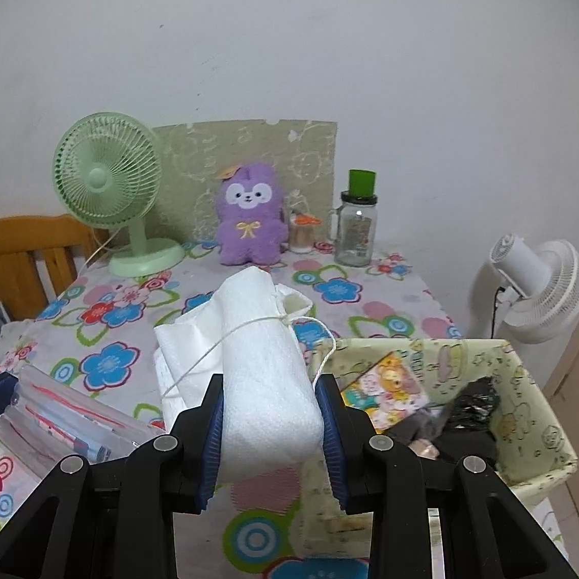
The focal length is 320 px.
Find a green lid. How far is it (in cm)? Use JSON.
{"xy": [362, 183], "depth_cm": 53.0}
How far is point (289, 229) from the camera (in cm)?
64.3
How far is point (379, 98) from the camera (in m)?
0.55
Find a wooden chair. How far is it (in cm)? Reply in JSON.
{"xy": [15, 256], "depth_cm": 71.3}
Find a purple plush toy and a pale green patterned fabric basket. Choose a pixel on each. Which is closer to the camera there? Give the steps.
Purple plush toy: pixel (248, 220), depth ≈ 58.4 cm
Pale green patterned fabric basket: pixel (524, 393), depth ≈ 19.7 cm
Compare the depths: 19.7 < 58.4
Answer: pale green patterned fabric basket
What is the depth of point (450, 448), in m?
0.19
